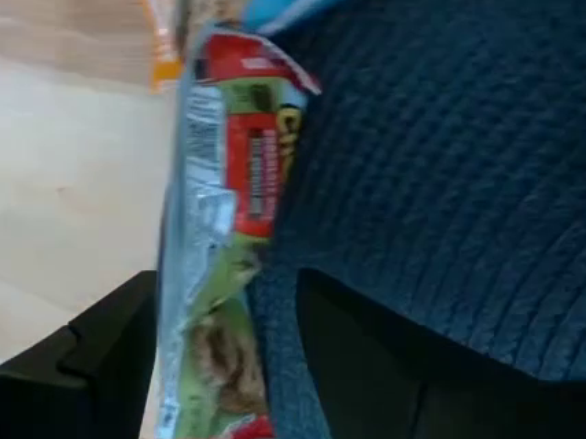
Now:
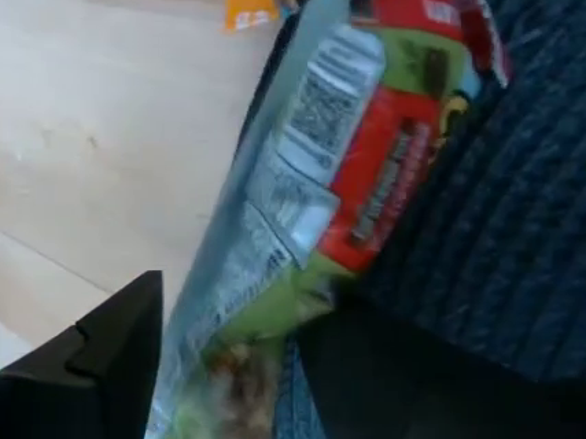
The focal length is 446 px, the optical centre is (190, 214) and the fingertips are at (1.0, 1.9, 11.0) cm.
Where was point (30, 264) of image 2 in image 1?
[12, 298]
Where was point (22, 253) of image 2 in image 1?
[3, 289]
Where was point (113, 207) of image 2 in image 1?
[81, 244]
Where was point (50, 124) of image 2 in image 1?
[24, 178]
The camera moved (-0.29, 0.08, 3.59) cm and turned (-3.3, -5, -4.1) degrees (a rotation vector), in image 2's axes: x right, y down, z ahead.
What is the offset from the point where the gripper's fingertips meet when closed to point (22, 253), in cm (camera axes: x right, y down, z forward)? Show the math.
Match in image 1: (3, 289)
Lens distortion: small
With the camera's turn undone = (3, 289) rotated by (3.3, 5, 4.1) degrees = (45, 249)
Disparity in x = 45 − 22 = 23 px
Pixels from centre = 45 − 190 = -145 px
Depth = (focal length × move right − pixels from centre × move ahead) / disparity = (446 × (-0.29) − (-145) × 3.59) / 23 = (-129.34 − (-520.55)) / 23 = 391.21 / 23 = 17.0 cm
Right of the camera = (x − centre x) × depth / focal length = (22 − 190) × 17.0 / 446 = -6.4 cm
Down from the camera = (y − centre y) × depth / focal length = (253 − 214) × 17.0 / 446 = 1.5 cm
Offset = (right, down, depth) − fingertips = (-6.4, 1.5, 17.0) − (1.0, 1.9, 11.0) = (-7.4, -0.4, 6.0) cm
Between the fingers? no
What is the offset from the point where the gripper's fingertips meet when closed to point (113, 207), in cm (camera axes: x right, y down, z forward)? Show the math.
Match in image 1: (81, 244)
Lens distortion: small
With the camera's turn undone = (81, 244) rotated by (3.3, 5, 4.1) degrees = (121, 212)
Disparity in x = 121 − 113 = 8 px, too small to triangulate
Estimated depth ≈ 14.2 cm
Right of the camera = (x − centre x) × depth / focal length = (113 − 190) × 14.2 / 446 = -2.5 cm
Down from the camera = (y − centre y) × depth / focal length = (207 − 214) × 14.2 / 446 = -0.2 cm
Offset = (right, down, depth) − fingertips = (-2.5, -0.2, 14.2) − (1.0, 1.9, 11.0) = (-3.5, -2.1, 3.2) cm
Between the fingers? no
